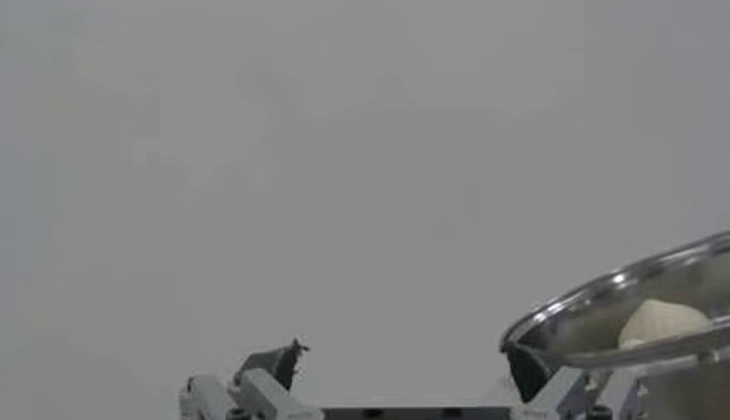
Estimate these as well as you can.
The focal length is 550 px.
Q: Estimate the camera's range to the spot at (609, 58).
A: Around 0.704 m
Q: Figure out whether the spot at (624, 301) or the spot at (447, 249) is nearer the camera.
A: The spot at (624, 301)
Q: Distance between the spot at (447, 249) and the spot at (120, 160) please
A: Around 0.427 m
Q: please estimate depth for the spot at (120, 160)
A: Around 0.692 m
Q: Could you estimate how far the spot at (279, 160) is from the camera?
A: Around 0.694 m
